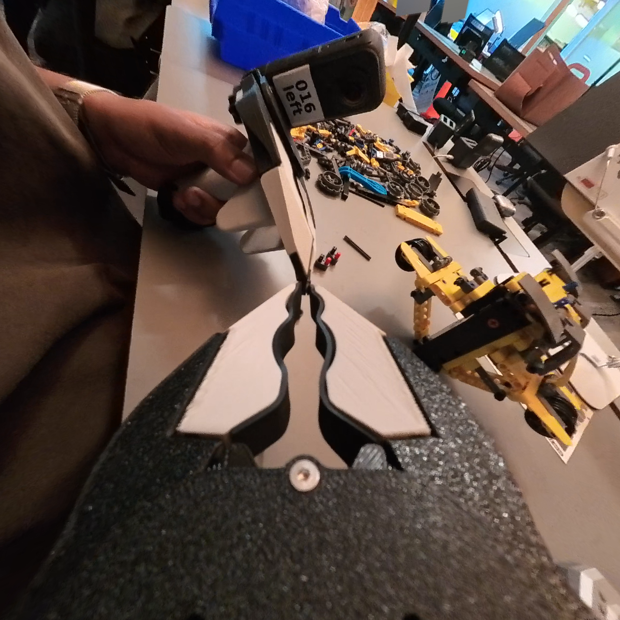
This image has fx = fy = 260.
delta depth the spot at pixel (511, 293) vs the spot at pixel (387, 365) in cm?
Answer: 11.3
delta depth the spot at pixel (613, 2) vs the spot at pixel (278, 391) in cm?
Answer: 363.0
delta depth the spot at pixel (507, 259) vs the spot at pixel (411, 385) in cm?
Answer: 43.0
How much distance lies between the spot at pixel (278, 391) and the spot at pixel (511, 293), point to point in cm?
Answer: 20.4
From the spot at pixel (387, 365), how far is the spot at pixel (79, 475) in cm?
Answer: 18.6
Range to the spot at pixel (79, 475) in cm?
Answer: 14.9
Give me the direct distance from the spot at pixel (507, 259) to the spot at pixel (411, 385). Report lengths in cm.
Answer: 57.1
